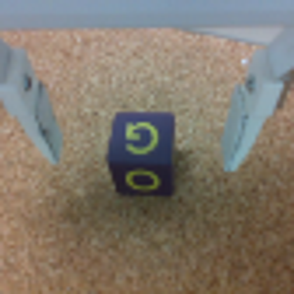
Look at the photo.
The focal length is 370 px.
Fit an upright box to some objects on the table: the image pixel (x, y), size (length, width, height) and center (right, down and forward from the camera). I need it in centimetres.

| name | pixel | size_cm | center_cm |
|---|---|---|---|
| dark purple cube | [141, 145] | [3.4, 3.4, 3.7] | [-0.2, 0.6, 21.0] |

